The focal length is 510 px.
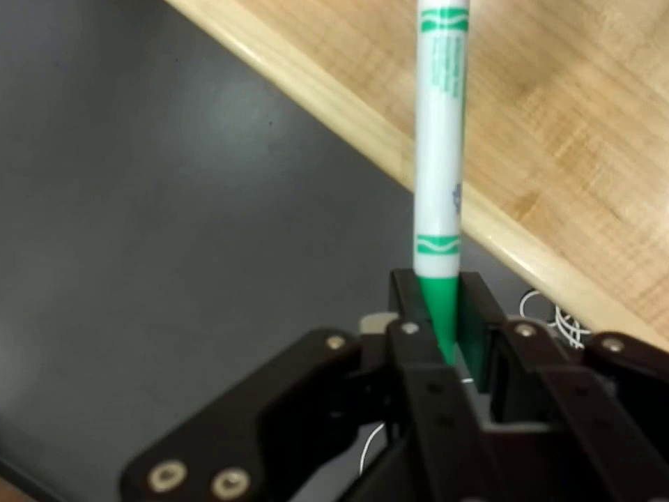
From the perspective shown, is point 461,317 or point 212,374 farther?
point 212,374

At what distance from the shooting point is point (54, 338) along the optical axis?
1657 millimetres

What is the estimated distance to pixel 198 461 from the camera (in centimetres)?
8.4

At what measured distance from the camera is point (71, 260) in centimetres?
145.7

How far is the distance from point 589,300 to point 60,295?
1631 millimetres

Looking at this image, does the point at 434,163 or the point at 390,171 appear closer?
the point at 434,163

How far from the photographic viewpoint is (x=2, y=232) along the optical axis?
151.7 cm

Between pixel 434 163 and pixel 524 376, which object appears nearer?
pixel 524 376

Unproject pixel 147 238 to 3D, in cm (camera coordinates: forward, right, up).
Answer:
(122.8, -44.4, 3.1)

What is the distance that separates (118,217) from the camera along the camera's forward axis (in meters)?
1.31

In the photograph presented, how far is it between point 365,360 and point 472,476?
52 millimetres

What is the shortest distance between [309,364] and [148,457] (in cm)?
3.7

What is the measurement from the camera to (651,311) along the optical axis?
0.829ft

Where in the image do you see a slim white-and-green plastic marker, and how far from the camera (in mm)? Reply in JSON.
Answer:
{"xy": [437, 147], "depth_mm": 143}

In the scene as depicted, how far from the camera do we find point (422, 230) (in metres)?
0.15

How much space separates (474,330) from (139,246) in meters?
1.26

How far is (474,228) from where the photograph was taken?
259 millimetres

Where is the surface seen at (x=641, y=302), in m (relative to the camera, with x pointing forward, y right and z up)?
(0.252, 0.154, -0.026)
